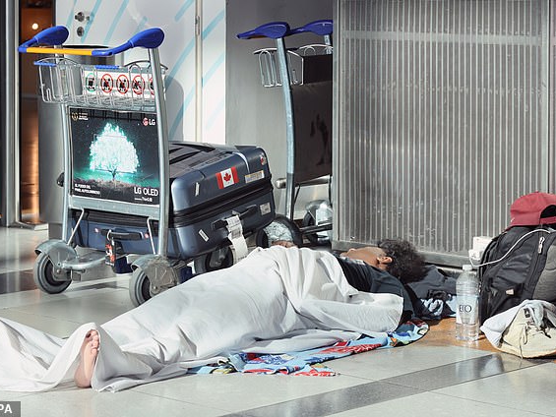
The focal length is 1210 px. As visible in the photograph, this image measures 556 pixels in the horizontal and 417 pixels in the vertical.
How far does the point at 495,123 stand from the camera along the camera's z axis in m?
5.76

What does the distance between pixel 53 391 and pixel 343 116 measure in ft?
9.00

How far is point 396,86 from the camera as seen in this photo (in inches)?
241

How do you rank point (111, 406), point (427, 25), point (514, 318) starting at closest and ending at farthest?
point (111, 406) < point (514, 318) < point (427, 25)

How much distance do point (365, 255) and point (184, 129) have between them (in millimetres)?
2116

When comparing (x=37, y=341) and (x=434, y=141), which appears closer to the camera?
(x=37, y=341)

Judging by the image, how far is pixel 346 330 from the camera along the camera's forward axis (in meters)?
5.00

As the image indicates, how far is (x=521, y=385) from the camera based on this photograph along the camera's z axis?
4258 mm

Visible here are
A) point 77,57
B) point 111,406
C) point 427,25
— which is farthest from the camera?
point 77,57

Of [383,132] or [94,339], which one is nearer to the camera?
[94,339]

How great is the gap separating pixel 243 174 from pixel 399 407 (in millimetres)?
2293

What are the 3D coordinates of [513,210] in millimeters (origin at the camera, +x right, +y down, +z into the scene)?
(1032, 11, 5300)

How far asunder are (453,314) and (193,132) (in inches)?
92.0

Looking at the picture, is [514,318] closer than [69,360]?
No

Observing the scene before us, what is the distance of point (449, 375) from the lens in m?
4.41

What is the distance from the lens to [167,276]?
5.60 meters

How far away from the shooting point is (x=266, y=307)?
4.79 meters

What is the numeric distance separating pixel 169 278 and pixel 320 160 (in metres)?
1.77

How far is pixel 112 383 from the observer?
4.12 metres

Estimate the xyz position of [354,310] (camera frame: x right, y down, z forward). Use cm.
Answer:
(32, 42, 499)

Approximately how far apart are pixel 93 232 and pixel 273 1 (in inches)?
91.2

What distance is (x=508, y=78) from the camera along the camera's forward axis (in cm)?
568

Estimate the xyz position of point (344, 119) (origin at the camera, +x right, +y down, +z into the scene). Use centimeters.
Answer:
(35, -47, 635)
